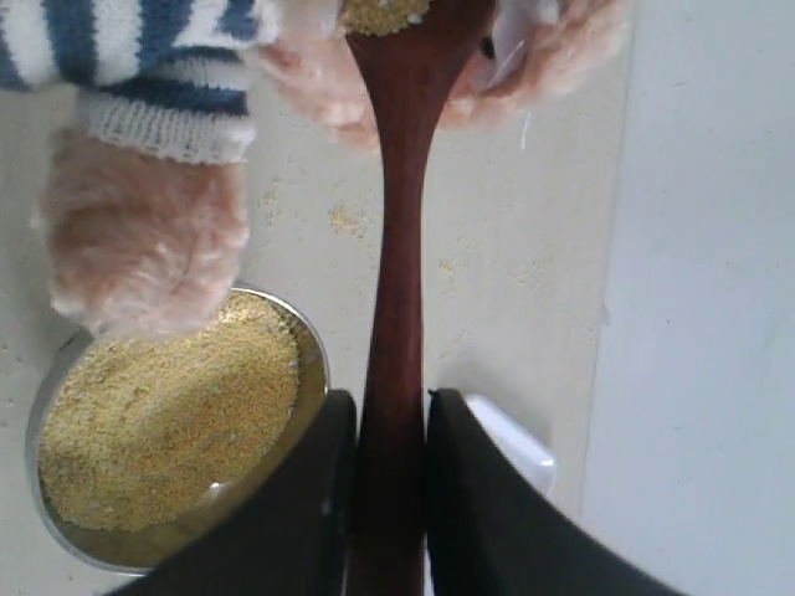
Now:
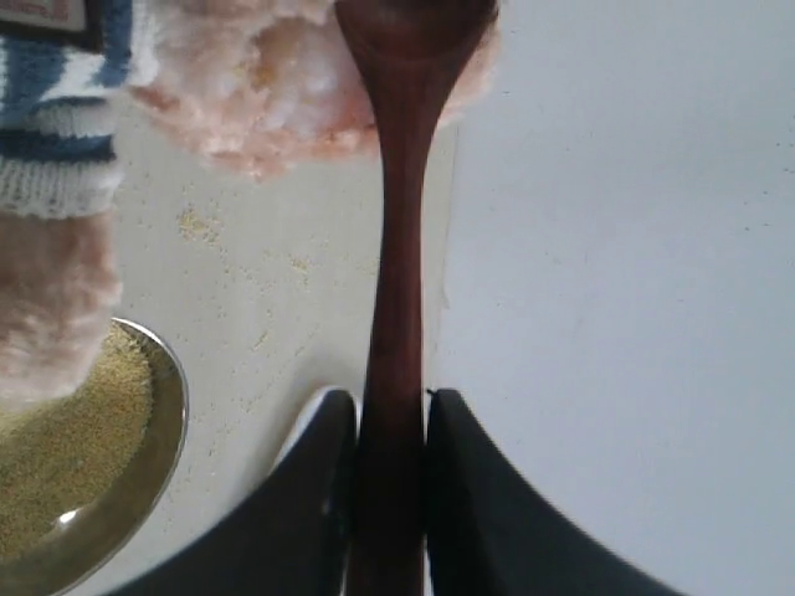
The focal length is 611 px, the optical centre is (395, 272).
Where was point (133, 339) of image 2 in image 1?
[283, 320]
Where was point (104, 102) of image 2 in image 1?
[236, 58]
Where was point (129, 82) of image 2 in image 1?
[257, 38]
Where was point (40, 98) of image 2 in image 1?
[173, 43]
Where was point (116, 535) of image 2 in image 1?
hidden
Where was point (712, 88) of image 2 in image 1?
out of view
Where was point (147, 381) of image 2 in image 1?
[294, 362]
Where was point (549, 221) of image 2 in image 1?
[730, 226]
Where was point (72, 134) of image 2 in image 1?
[206, 84]
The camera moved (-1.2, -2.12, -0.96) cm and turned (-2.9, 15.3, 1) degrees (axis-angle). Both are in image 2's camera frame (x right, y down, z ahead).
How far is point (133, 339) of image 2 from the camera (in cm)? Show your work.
Match in image 1: (283, 320)
Lens distortion: small
With the camera's turn undone = (283, 320) rotated by (2.9, -15.3, -1) degrees = (102, 295)
Disparity in y = 295 - 339 = -44 px
Pixels from centre = 295 - 272 = 23 px
Depth = (focal length × move down - pixels from centre × move ahead) / disparity = (611 × (-2.12) - 23 × (-0.96)) / (-44) = (-1295.32 - (-22.08)) / (-44) = -1273.24 / (-44) = 28.9 cm
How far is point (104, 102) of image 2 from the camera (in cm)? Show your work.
Match in image 1: (236, 58)
Lens distortion: small
With the camera's turn undone = (236, 58) rotated by (2.9, -15.3, -1) degrees = (33, -1)
Disparity in y = -1 - 102 = -103 px
Pixels from centre = -1 - 272 = -273 px
Depth = (focal length × move down - pixels from centre × move ahead) / disparity = (611 × (-2.12) - (-273) × (-0.96)) / (-103) = (-1295.32 - 262.08) / (-103) = -1557.4 / (-103) = 15.1 cm
